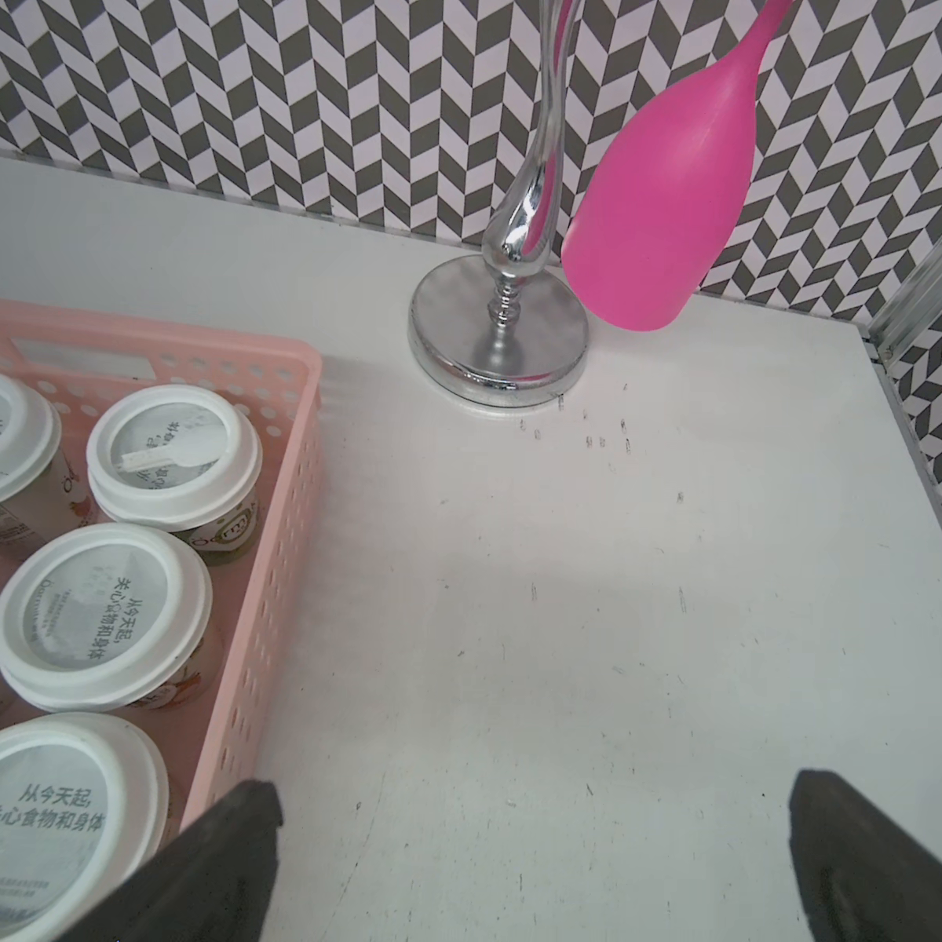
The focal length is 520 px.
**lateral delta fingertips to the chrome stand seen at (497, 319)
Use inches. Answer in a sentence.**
The left/right displacement of the chrome stand relative to the tool tip is 0.3in left.

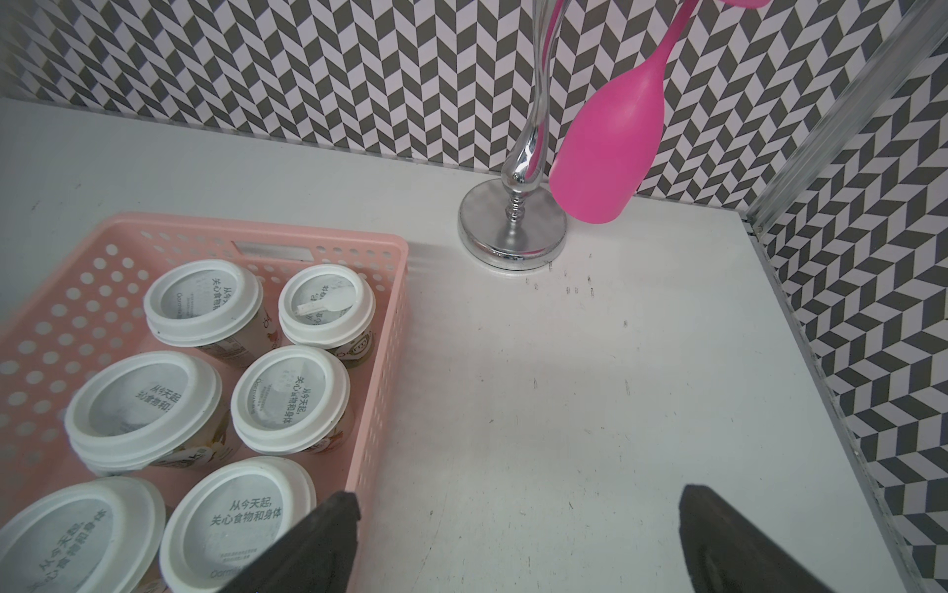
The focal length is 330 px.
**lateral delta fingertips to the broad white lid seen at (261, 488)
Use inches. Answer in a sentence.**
The left/right displacement of the broad white lid seen at (261, 488) relative to the tool tip is 5.9in left.

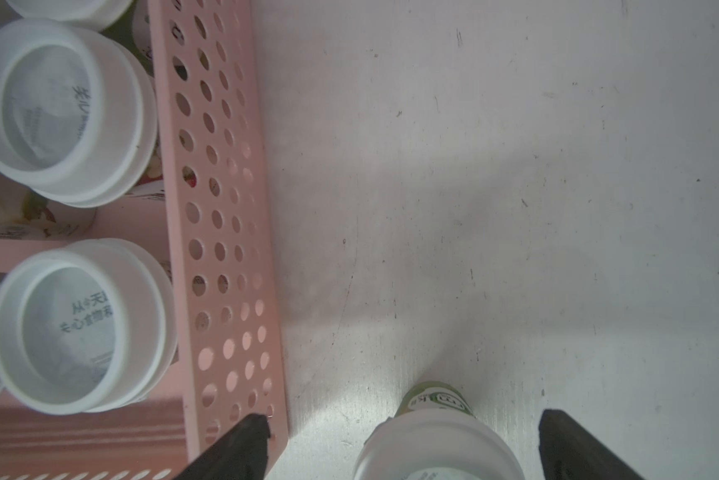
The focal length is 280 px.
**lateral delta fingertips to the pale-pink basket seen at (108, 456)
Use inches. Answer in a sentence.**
The left/right displacement of the pale-pink basket relative to the tool tip is 7.7in left.

